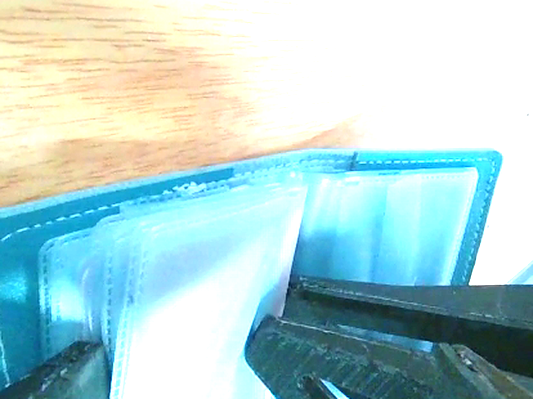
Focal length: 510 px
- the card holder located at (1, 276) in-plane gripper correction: Left 4.6 centimeters, up 2.1 centimeters
